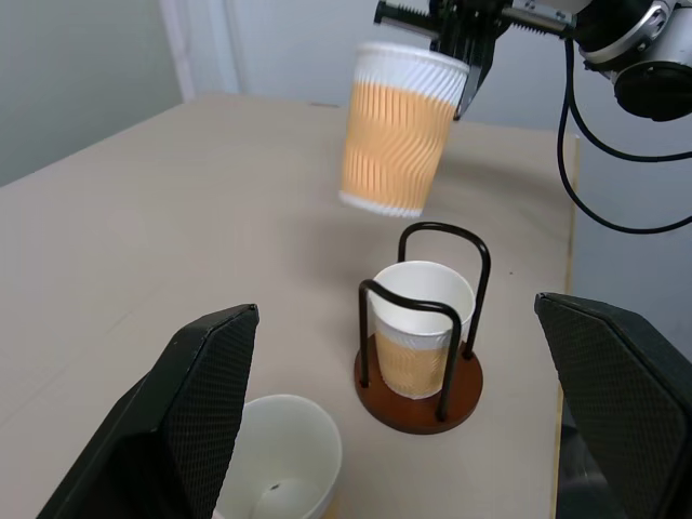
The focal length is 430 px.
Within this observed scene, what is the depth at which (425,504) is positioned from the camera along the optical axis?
10.61 inches

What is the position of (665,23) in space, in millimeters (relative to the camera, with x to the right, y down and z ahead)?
(231, -173, 305)

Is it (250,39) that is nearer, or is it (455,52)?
(455,52)

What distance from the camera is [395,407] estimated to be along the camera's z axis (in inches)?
12.25

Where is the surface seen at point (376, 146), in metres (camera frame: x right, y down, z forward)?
(0.019, -0.069, 0.258)

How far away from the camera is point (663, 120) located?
0.346 meters

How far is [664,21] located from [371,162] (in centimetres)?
24.6

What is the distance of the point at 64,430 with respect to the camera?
31.4 cm

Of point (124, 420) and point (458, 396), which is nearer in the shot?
point (124, 420)

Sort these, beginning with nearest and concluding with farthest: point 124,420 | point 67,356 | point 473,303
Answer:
point 124,420
point 473,303
point 67,356

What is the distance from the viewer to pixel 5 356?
0.368 m

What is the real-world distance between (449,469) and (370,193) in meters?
0.192

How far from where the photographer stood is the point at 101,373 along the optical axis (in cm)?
35.3

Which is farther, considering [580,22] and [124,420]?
[580,22]

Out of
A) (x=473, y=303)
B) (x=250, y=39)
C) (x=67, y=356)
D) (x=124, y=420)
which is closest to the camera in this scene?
(x=124, y=420)

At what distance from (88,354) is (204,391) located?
1.189 ft

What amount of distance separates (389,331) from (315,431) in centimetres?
7.7

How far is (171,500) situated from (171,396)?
0.051 feet

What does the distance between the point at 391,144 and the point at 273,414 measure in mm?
172

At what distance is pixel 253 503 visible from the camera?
26.3cm

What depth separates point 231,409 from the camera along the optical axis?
84 millimetres

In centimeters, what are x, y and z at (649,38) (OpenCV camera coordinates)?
(22.3, -16.4, 30.9)

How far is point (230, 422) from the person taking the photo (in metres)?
0.084
